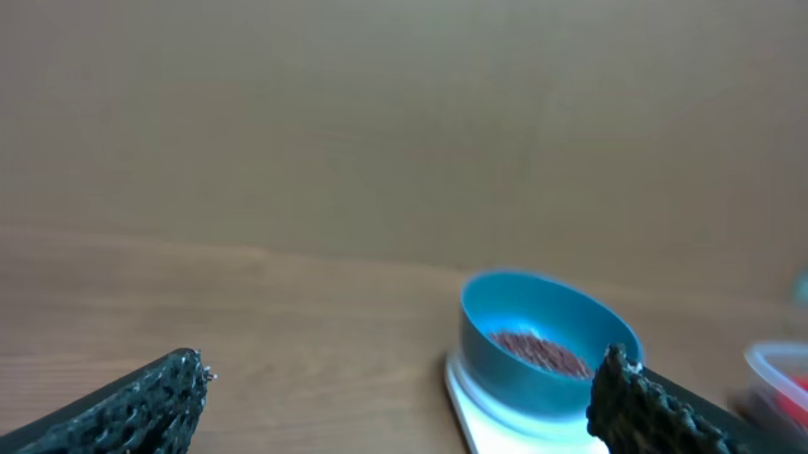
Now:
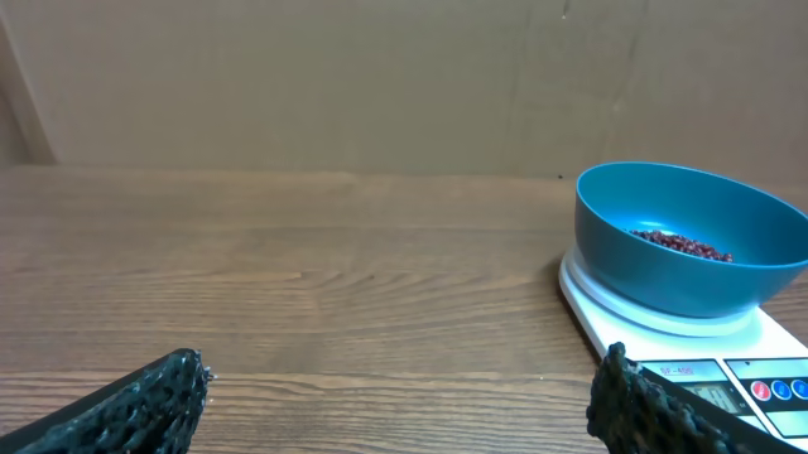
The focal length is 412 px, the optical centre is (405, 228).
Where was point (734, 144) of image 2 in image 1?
[598, 252]
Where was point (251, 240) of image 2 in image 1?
[146, 321]
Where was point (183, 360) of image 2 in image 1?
on the gripper
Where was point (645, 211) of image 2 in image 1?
[521, 315]
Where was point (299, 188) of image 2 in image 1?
[206, 264]
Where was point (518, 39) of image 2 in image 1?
[427, 149]
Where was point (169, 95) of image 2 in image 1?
[75, 157]
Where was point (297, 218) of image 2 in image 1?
[199, 299]
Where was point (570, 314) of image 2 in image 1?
[452, 412]
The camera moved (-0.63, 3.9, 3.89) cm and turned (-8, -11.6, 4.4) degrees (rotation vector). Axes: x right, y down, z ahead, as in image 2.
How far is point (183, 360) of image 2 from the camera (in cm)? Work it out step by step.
Same point in image 1: it moves with the camera, so can't triangulate
Depth by eye ≈ 8.7 cm
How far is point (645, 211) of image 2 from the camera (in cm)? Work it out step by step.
Same point in image 1: (521, 315)
Lens distortion: small
Without the rotation = (521, 315) rotated by (8, 11.6, -4.4) degrees = (619, 248)
Disparity in y = 248 − 211 = 37 px
Pixels from centre = 248 − 228 = 20 px
Depth = (focal length × move down − pixels from centre × move ahead) / disparity = (412 × 3.9 − 20 × 3.89) / 37 = (1606.8 − 77.8) / 37 = 1529 / 37 = 41.3 cm
